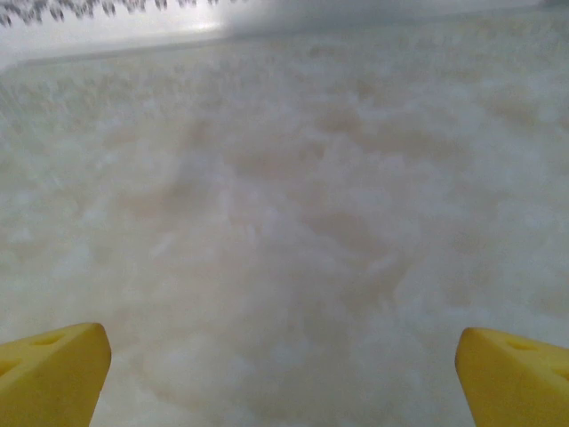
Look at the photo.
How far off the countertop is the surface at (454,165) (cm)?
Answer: 0.0 cm
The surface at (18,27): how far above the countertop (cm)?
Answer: 3.3 cm
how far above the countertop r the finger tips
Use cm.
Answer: 5.5 cm
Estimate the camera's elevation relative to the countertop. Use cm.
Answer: 14.6 cm
